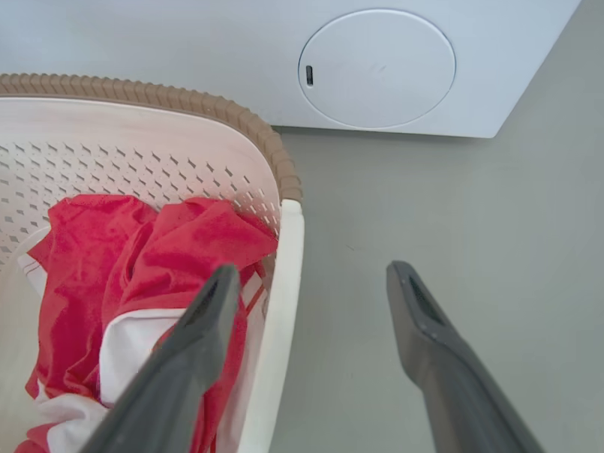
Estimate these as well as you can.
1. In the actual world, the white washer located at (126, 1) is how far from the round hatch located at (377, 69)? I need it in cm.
approximately 17.0 cm
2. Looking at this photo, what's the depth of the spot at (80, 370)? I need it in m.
approximately 0.237 m
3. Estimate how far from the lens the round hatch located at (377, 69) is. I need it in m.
approximately 0.251 m
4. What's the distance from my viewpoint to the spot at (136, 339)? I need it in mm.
approximately 185 mm
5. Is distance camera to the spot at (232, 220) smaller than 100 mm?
no
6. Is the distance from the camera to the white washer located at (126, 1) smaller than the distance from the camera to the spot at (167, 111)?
no
